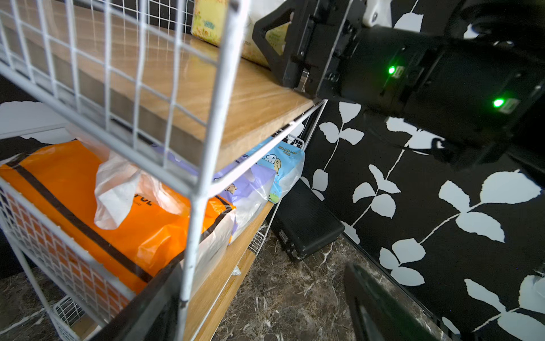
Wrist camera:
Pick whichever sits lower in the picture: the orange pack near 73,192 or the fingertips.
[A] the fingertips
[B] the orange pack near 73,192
A

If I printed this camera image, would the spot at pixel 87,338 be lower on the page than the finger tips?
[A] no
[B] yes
B

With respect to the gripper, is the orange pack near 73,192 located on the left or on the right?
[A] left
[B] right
A

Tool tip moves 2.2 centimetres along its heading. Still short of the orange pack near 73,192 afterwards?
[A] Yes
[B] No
A

